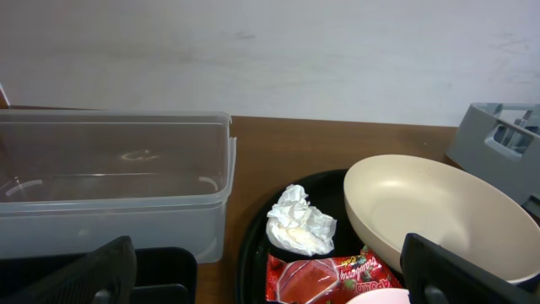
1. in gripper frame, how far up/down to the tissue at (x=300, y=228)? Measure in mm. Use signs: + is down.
+131
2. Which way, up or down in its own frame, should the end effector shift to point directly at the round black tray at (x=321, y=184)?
down
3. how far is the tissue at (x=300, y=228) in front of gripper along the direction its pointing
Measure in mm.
159
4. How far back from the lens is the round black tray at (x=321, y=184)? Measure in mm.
409
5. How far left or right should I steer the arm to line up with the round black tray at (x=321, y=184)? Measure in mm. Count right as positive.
+73
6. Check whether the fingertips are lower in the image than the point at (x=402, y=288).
no
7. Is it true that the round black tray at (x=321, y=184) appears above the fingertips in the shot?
yes
